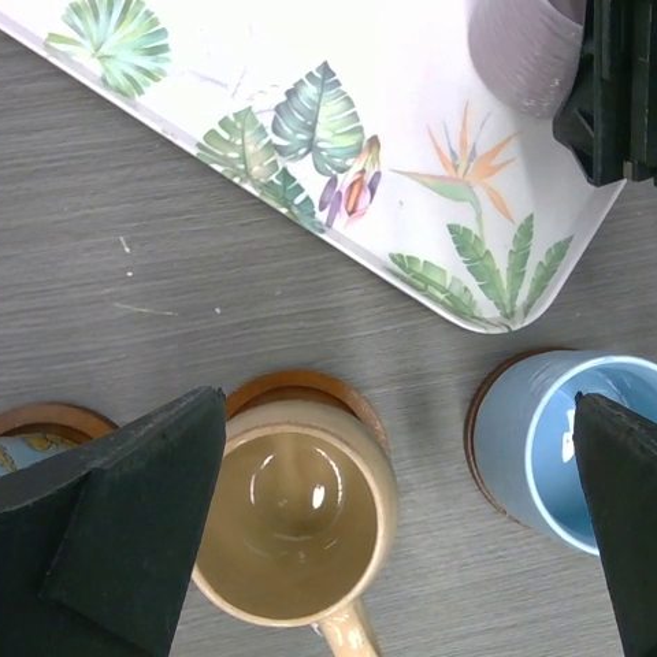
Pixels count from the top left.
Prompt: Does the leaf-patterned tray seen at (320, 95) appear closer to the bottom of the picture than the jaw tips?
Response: no

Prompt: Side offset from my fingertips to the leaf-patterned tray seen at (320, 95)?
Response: 50mm left

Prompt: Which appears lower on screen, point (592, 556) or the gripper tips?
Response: point (592, 556)

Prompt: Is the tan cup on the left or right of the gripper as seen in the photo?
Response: left

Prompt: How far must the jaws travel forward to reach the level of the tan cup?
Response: 55mm

